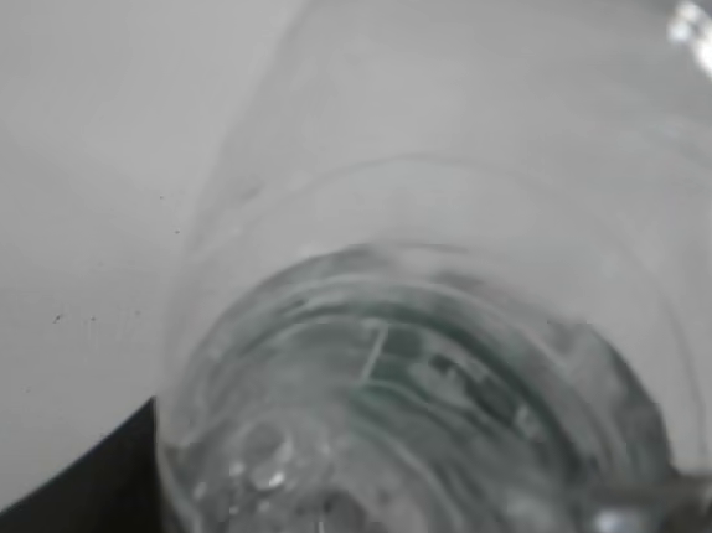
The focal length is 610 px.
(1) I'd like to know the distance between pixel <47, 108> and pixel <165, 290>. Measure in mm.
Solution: 125
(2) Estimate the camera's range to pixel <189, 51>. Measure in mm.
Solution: 336
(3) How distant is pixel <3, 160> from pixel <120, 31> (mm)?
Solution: 132
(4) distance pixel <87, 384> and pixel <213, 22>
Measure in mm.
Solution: 264
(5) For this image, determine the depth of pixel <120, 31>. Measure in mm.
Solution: 337
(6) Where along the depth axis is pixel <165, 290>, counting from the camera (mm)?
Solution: 208
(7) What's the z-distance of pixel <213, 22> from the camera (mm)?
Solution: 368
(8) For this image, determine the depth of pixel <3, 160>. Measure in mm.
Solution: 241
